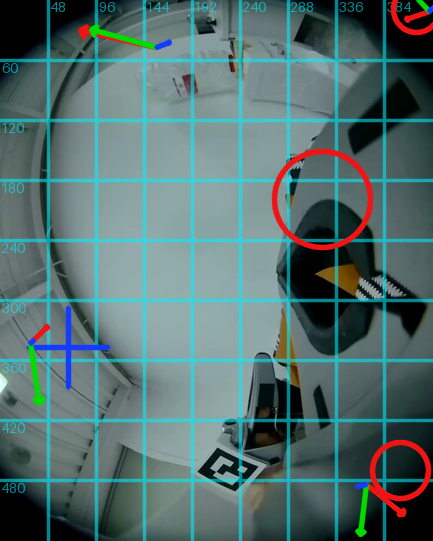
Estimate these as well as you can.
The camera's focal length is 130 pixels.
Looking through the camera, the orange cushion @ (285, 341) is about 73.4 centimetres away.
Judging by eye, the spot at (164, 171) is 59.2 centimetres from the camera.
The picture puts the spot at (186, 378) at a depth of 132.5 centimetres.
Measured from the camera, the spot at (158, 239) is 73.9 centimetres away.
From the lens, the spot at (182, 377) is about 132.5 centimetres away.
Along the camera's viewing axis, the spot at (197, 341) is 103.0 centimetres out.
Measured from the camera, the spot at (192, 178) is 60.2 centimetres away.
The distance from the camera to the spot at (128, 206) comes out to 67.2 centimetres.
